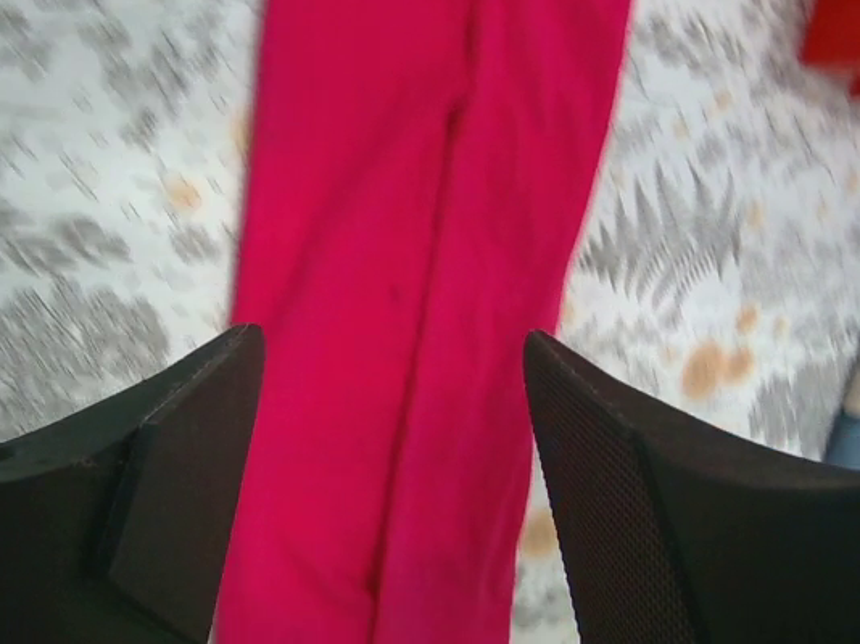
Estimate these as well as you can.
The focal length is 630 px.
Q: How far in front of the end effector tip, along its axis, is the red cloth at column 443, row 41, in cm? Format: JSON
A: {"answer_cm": 20.4}
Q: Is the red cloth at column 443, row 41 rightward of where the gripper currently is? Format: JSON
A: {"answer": true}
